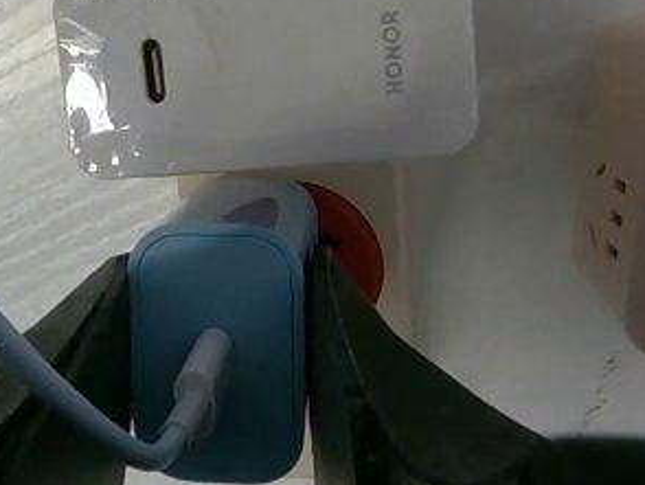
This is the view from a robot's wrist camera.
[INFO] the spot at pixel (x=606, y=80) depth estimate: 0.177 m.
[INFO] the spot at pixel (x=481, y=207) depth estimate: 0.204 m.
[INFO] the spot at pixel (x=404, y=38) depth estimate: 0.110 m.
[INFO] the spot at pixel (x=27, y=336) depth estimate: 0.106 m.
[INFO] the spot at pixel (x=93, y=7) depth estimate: 0.110 m.
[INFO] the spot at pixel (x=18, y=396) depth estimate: 0.087 m.
